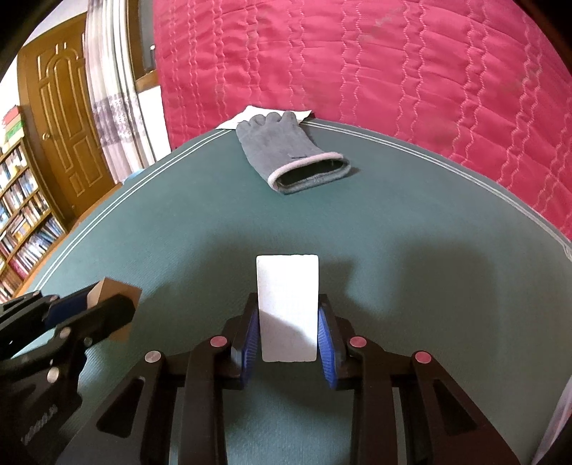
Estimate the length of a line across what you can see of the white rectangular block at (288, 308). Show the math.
True span ≈ 2.8 cm
Endpoints: (259, 308), (318, 308)
Span in the image = 318 − 259 = 59 px
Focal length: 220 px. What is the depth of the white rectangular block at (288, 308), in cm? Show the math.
Distance from the camera = focal length × true span ÷ span in the image = 220 × 2.8 ÷ 59 = 10.4 cm
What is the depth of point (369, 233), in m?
0.167
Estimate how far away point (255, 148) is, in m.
0.242
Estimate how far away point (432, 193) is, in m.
0.200
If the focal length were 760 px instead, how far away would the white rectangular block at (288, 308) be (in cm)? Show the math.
Distance from the camera = focal length × true span ÷ span in the image = 760 × 2.8 ÷ 59 = 36.1 cm
